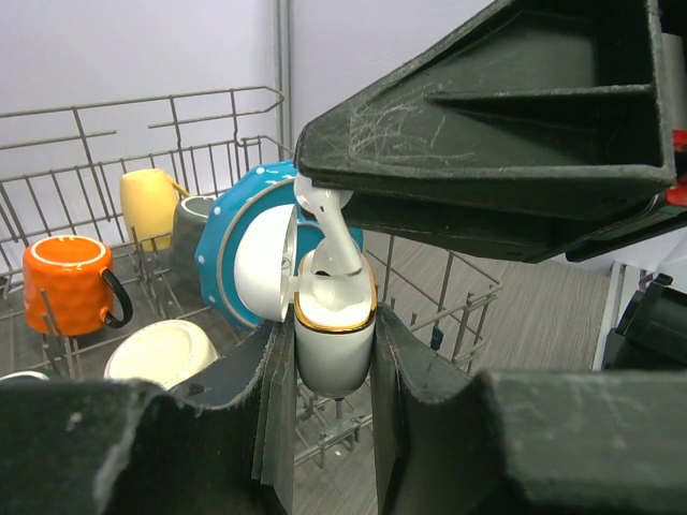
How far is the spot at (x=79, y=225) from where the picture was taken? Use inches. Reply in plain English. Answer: The depth is 24.6 inches.
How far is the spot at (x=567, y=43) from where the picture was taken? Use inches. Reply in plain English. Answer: The depth is 4.2 inches.
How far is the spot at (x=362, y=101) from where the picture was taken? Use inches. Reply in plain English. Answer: The depth is 3.9 inches.
